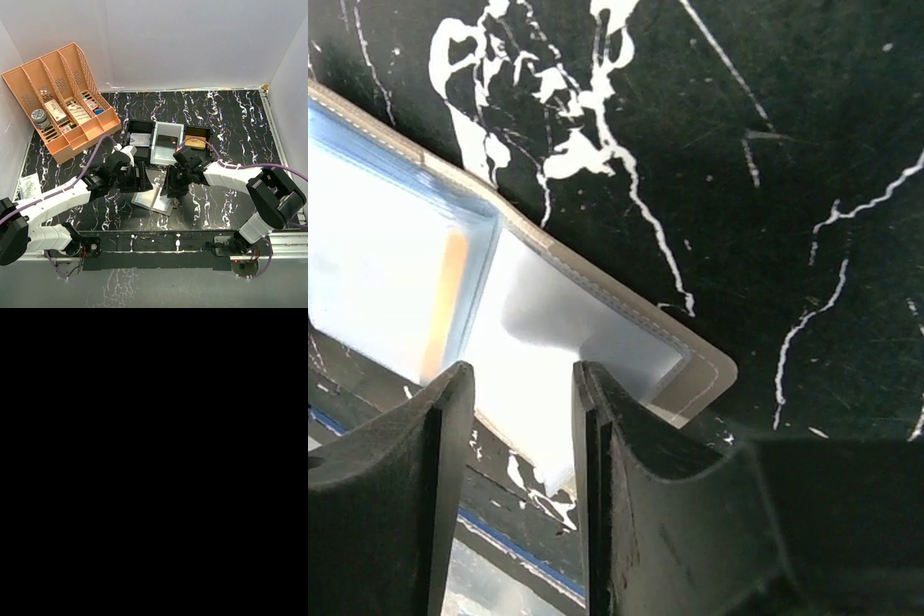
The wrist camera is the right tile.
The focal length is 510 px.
Prompt: How far must the end effector move forward until its tips are level with the card holder @ x=381, y=230, in cm? Round it.
Response: 5 cm or so.

Prompt: Does the ray from the fingers go within 3 cm of the card holder @ x=381, y=230? Return a boolean.
Response: False

